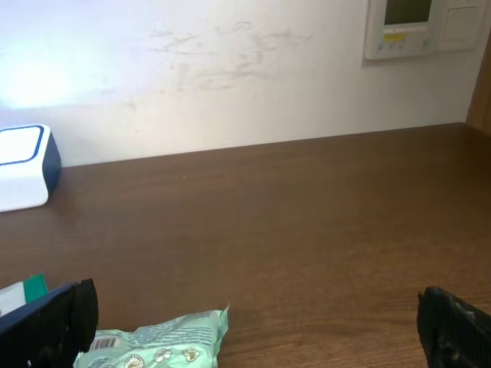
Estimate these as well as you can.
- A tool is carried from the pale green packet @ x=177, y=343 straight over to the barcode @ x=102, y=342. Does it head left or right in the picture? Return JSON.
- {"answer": "left"}
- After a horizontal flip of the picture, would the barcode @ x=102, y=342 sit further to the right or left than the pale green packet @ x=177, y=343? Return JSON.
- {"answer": "right"}
